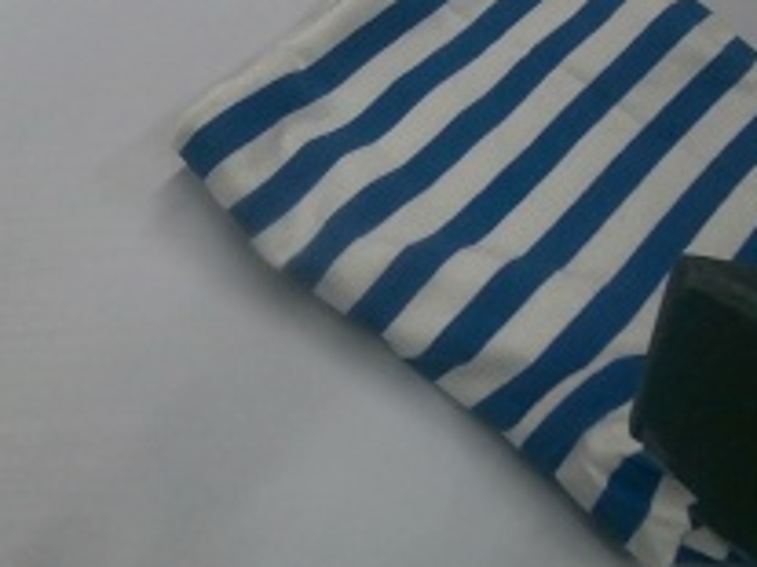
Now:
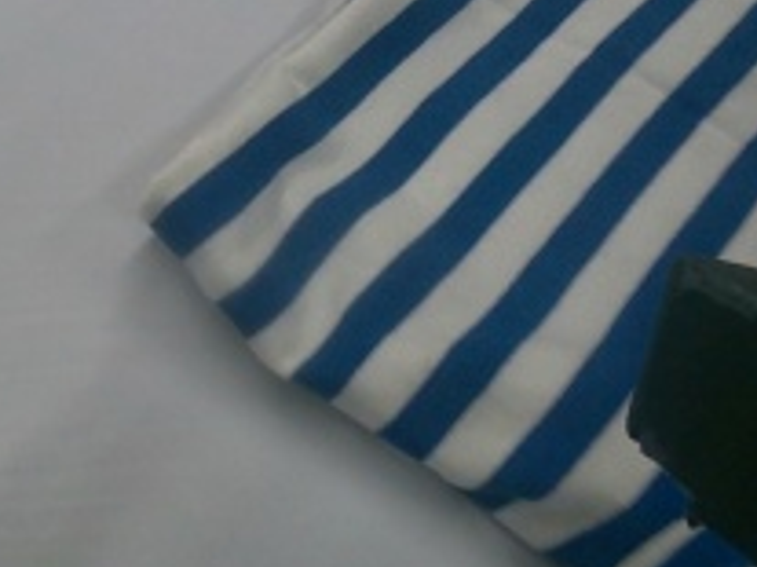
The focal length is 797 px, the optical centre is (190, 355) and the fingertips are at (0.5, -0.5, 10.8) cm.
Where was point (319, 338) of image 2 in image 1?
[306, 240]
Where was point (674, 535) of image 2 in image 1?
[571, 381]
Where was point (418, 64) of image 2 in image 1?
[394, 53]
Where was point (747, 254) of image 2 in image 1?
[643, 204]
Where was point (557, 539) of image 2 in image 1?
[480, 396]
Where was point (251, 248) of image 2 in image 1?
[257, 169]
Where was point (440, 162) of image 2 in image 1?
[407, 126]
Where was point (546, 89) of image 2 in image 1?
[493, 77]
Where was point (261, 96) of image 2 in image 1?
[268, 65]
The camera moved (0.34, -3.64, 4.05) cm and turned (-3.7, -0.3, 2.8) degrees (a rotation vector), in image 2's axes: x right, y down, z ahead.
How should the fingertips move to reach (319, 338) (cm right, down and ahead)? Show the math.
Same point in image 1: (306, 240)
Lens distortion: small
Corrected for the turn = (306, 240) rotated by (3.7, 0.3, -2.8) degrees = (305, 181)
Disparity in y = 181 − 338 = -157 px
Pixels from centre = 181 − 355 = -174 px
Depth = (focal length × move down − pixels from centre × move ahead) / disparity = (797 × (-3.64) − (-174) × 4.05) / (-157) = (-2901.08 − (-704.7)) / (-157) = -2196.38 / (-157) = 14.0 cm
Right of the camera = (x − centre x) × depth / focal length = (319 − 190) × 14.0 / 797 = 2.3 cm
Down from the camera = (y − centre y) × depth / focal length = (338 − 355) × 14.0 / 797 = -0.3 cm
From the fingertips = (right, down, depth) − fingertips = (2.3, -0.3, 14.0) − (0.5, -0.5, 10.8) = (1.8, 0.2, 3.2) cm
If I closed now, would that point be between the fingertips? no
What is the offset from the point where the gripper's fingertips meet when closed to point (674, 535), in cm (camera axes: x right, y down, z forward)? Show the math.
Same point in image 1: (571, 381)
Lens distortion: small
Corrected for the turn = (571, 381) rotated by (3.7, 0.3, -2.8) degrees = (576, 311)
Disparity in y = 311 − 535 = -224 px
Pixels from centre = 311 − 355 = -44 px
Depth = (focal length × move down − pixels from centre × move ahead) / disparity = (797 × (-3.64) − (-44) × 4.05) / (-224) = (-2901.08 − (-178.2)) / (-224) = -2722.88 / (-224) = 12.2 cm
Right of the camera = (x − centre x) × depth / focal length = (674 − 190) × 12.2 / 797 = 7.4 cm
Down from the camera = (y − centre y) × depth / focal length = (535 − 355) × 12.2 / 797 = 2.8 cm
From the fingertips = (right, down, depth) − fingertips = (7.4, 2.8, 12.2) − (0.5, -0.5, 10.8) = (6.9, 3.3, 1.4) cm
If I closed now, would that point be between the fingertips? no
